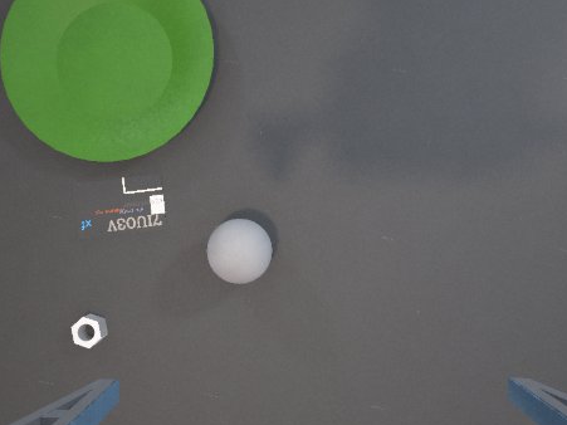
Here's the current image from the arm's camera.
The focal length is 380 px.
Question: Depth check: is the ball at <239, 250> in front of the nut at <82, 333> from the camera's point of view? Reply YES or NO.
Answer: YES

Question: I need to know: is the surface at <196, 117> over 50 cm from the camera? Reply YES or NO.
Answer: NO

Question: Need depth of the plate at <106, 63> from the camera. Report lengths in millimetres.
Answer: About 364 mm

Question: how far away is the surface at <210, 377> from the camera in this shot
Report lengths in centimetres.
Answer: About 35.8 cm

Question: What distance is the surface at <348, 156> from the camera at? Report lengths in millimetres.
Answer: About 362 mm

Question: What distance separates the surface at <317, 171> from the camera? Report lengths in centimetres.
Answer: About 36.2 cm

